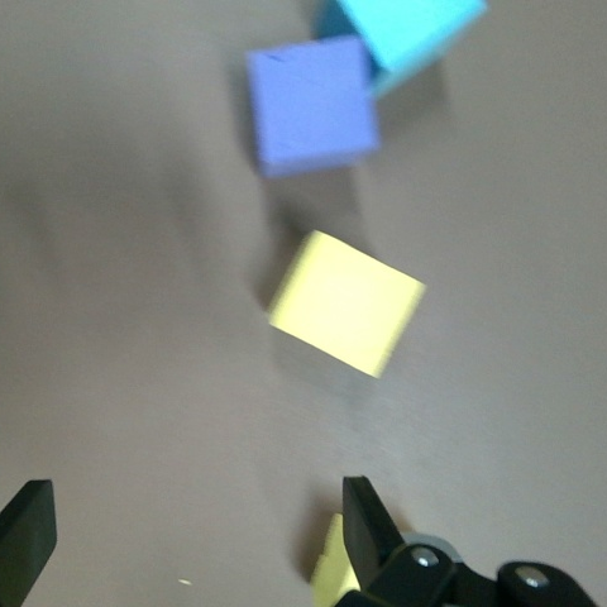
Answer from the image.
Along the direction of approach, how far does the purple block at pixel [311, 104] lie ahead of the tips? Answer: 4.6 inches
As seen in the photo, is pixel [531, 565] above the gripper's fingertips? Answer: no
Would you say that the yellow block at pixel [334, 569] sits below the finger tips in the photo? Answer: yes
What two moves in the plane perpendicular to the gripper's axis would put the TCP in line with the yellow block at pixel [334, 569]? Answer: right by 3.1 inches; down by 5.1 inches
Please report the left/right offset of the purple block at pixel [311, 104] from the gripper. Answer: right by 2.2 inches
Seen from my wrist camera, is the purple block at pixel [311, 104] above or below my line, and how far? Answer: up by 6.1 inches
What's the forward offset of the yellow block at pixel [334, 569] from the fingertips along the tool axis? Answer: 5.4 inches
